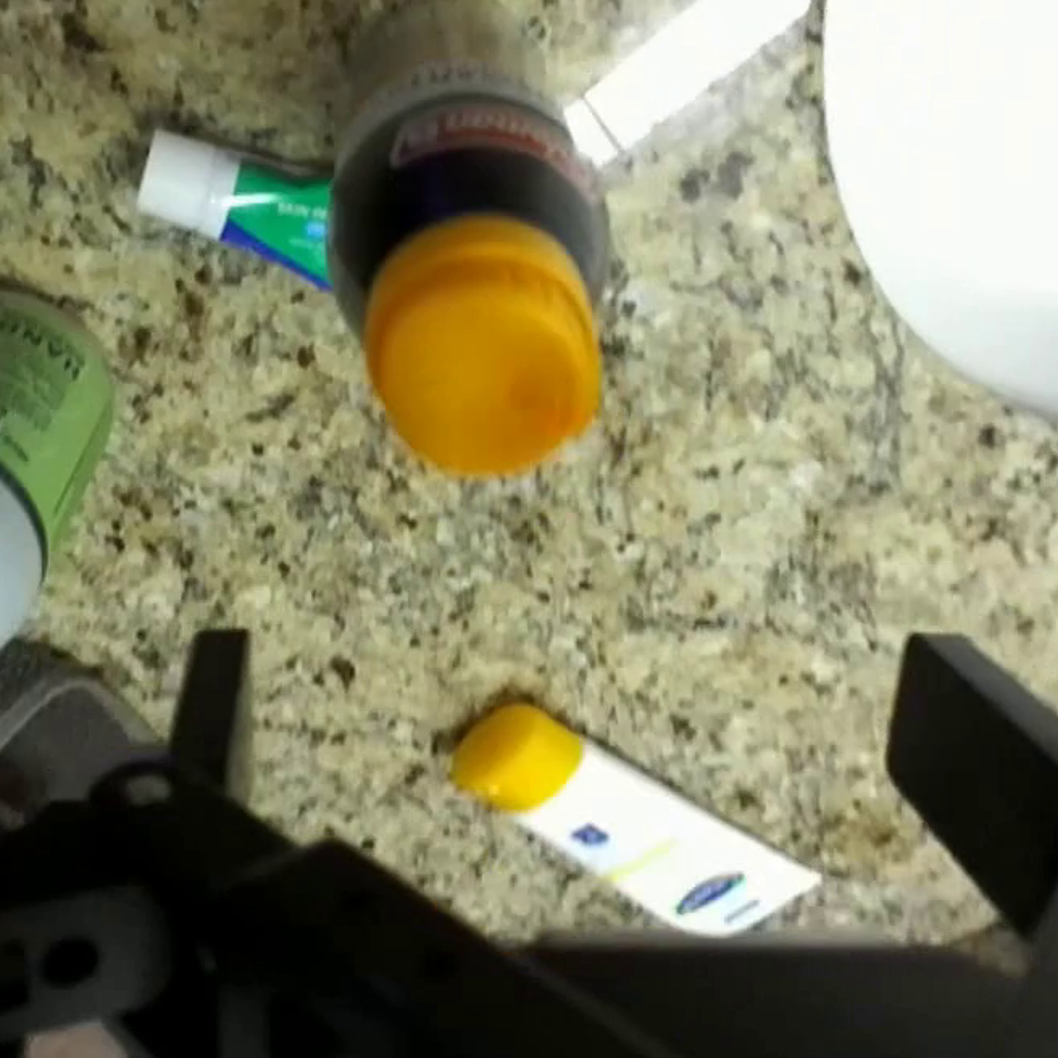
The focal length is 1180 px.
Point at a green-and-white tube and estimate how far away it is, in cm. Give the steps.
Location: (284, 218)
Endpoints: (228, 246), (263, 157)
Size in pixels = √((263 − 228)² + (246 − 157)²) = 96 px
Actual size ≈ 2.6 cm
Distance from the camera = focal length × actual size / size in pixels = 1180 × 2.6 / 96 = 32.0 cm
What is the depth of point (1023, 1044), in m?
0.075
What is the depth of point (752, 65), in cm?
32.3
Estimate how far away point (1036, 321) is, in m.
0.358
